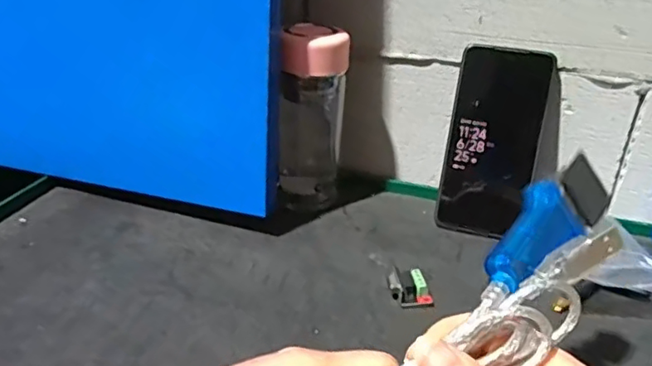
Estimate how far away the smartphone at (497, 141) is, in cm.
49.7
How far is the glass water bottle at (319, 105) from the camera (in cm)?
50.4
